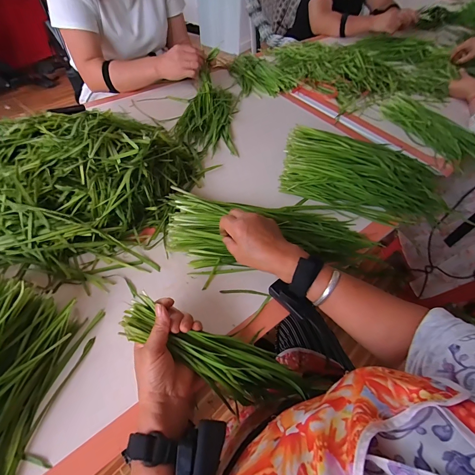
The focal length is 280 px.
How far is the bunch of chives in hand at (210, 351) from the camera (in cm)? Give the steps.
Endpoints: (124, 311), (309, 397)
Actual size ~ 27.5 cm
Apparent size = sqrt((309 - 124)**2 + (397 - 311)**2) = 204 px
Distance from the camera = focal length * actual size / apparent size = 280 * 27.5 / 204 = 37.7 cm
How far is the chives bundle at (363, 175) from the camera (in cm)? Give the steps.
Endpoints: (284, 158), (447, 206)
Actual size ~ 34.3 cm
Apparent size = sqrt((447 - 284)**2 + (206 - 158)**2) = 170 px
Distance from the camera = focal length * actual size / apparent size = 280 * 34.3 / 170 = 56.5 cm
